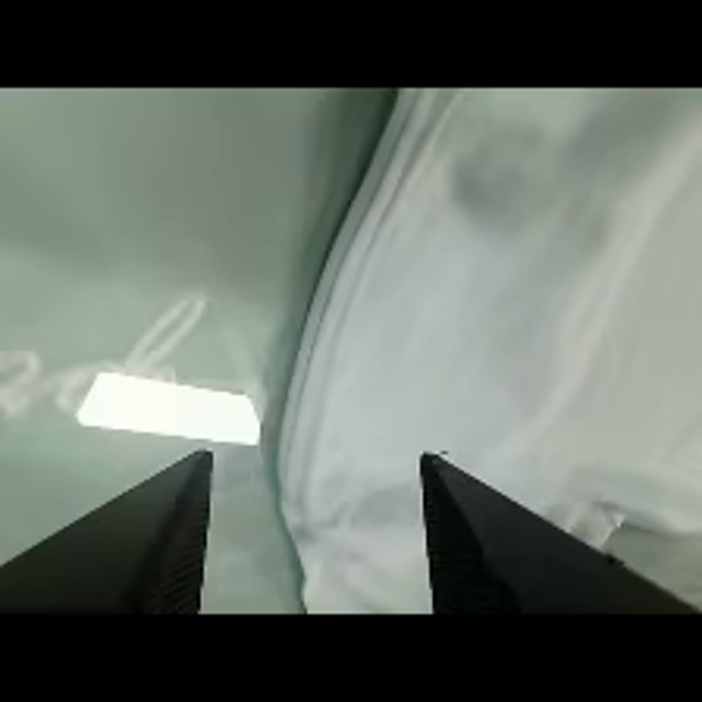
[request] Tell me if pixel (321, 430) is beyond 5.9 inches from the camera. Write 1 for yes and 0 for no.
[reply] 1
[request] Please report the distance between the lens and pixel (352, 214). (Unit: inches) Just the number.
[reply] 8.3
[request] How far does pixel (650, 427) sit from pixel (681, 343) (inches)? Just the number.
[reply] 2.1
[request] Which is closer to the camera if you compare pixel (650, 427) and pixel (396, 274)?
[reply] pixel (396, 274)
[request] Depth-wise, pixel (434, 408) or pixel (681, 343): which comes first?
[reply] pixel (434, 408)
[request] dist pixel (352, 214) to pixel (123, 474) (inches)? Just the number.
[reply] 3.9
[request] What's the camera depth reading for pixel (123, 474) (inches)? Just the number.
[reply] 8.6
